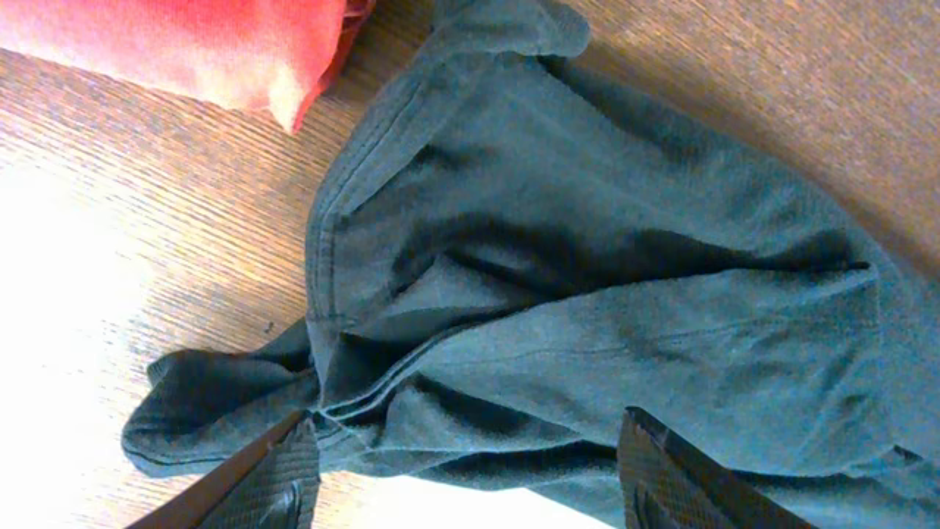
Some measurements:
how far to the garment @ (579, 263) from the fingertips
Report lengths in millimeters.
Approx. 100 millimetres
